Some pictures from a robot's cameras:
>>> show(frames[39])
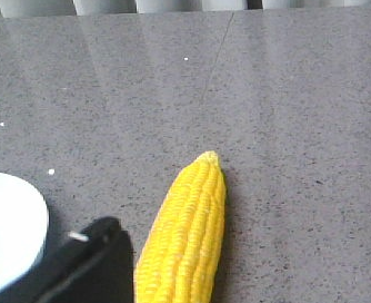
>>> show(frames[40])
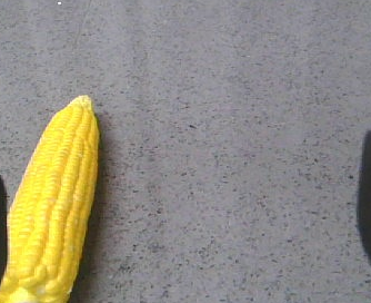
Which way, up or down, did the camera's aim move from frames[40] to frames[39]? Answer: Up
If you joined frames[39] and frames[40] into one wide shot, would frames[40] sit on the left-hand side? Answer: No
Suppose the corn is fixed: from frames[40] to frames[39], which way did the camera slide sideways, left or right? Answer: Left
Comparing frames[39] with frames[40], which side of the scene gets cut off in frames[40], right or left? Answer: Left
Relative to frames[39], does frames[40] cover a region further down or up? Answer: Down
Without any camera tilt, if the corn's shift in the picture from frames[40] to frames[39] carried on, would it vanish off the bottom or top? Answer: Bottom
